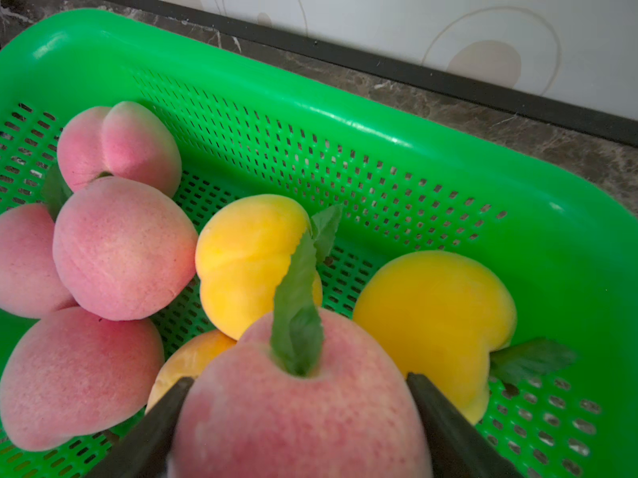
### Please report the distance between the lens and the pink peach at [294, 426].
Roughly 0.059 m

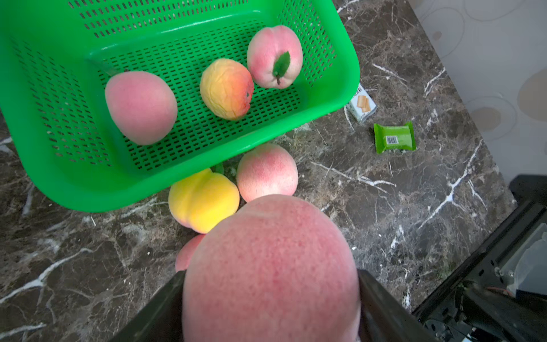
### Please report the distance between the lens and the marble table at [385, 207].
Roughly 0.351 m

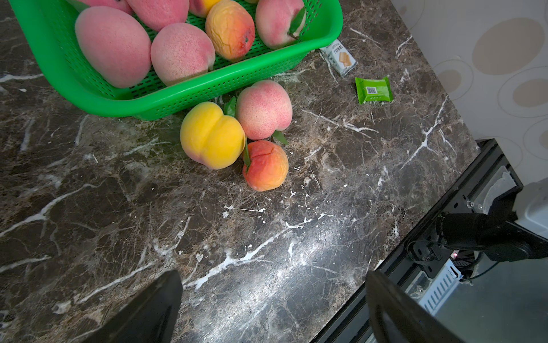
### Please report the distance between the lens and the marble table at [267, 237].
Roughly 0.298 m

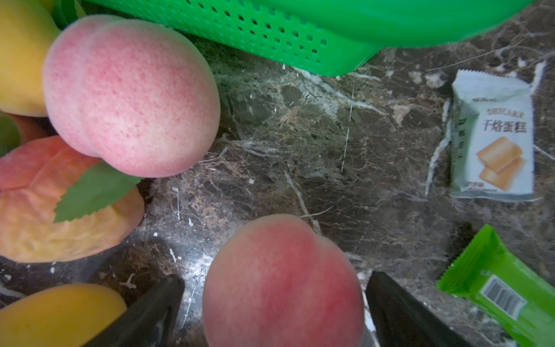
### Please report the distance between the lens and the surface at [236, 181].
Roughly 0.153 m

